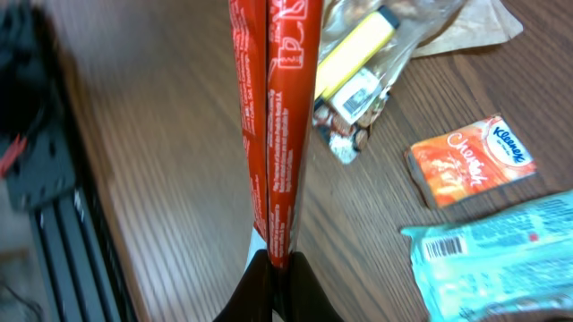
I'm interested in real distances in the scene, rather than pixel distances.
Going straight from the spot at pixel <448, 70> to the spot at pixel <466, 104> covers 0.034 m.
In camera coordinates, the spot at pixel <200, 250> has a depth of 0.262 m.
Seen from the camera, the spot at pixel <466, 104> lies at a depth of 0.250 m.
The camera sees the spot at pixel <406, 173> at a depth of 0.247 m.
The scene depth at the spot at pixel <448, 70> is 0.258 m.
